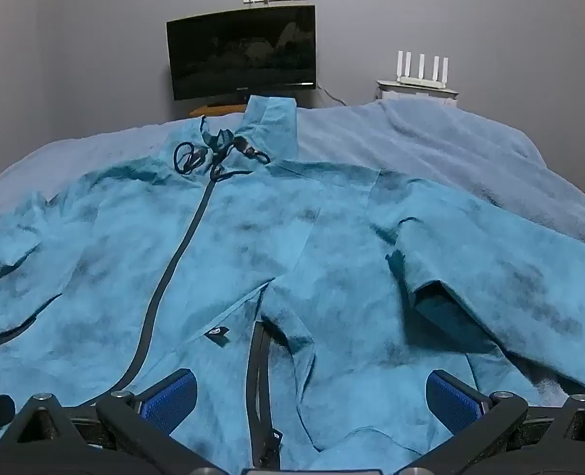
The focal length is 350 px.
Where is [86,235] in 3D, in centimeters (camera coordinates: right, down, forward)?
(-29.3, -1.1, 46.0)

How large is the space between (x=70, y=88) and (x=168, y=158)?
221.6cm

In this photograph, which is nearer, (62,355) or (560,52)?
(62,355)

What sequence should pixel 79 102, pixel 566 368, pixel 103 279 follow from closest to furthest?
pixel 566 368, pixel 103 279, pixel 79 102

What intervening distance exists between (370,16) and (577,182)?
1862mm

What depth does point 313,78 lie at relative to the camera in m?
1.85

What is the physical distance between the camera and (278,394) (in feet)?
0.83

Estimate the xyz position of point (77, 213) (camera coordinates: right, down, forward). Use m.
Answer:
(-0.348, -0.048, 0.515)

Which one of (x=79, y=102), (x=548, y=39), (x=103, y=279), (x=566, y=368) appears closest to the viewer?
(x=566, y=368)

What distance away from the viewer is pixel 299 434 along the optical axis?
0.23 meters

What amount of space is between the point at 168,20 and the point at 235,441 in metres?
2.37

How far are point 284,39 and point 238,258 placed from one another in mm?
1746

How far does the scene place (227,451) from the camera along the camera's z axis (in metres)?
0.21

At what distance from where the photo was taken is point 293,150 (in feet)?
2.26

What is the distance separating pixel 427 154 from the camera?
0.67 meters

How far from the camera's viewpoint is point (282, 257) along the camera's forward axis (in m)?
0.38

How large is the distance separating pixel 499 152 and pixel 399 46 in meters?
1.53

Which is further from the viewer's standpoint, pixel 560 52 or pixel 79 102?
pixel 79 102

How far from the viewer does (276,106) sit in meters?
0.72

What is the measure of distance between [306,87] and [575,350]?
1.88 m

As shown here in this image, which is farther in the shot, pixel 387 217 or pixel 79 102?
pixel 79 102

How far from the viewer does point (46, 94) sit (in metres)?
2.11

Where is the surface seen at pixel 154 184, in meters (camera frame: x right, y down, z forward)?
(-0.239, -0.096, 0.597)
